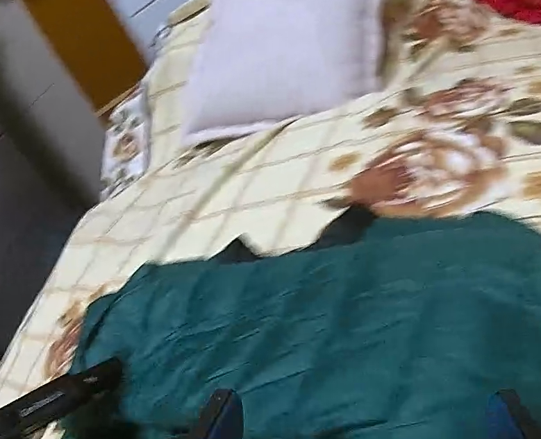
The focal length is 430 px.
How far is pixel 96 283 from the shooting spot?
0.648 metres

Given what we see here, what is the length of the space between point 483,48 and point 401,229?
58.6 cm

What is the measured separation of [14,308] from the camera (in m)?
1.285

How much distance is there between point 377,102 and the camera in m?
0.626

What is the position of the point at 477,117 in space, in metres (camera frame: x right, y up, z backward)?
(0.244, 0.132, -0.469)

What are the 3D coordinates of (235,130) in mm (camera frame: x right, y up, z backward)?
(-72, 174, -820)

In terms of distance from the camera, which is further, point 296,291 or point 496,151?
point 496,151

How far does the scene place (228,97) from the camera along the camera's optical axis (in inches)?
31.59

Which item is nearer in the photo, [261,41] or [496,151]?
[496,151]

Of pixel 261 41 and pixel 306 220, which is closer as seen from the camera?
pixel 306 220

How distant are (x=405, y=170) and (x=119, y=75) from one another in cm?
124.2

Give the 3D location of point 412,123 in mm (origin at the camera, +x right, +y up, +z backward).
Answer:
(179, 129, -528)

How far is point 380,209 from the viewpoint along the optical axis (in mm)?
425

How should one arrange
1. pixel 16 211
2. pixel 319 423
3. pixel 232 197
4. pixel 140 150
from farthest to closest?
pixel 16 211, pixel 140 150, pixel 232 197, pixel 319 423

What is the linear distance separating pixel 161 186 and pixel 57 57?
1002 mm

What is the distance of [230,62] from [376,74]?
0.898ft

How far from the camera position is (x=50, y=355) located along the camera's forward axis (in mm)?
542

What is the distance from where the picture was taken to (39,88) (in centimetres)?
155.6

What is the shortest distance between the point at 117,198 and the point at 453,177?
27.69 inches

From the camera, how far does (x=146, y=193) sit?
835 millimetres

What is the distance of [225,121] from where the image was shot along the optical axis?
826 millimetres

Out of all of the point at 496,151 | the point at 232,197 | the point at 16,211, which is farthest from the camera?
the point at 16,211

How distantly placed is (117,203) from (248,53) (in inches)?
15.60
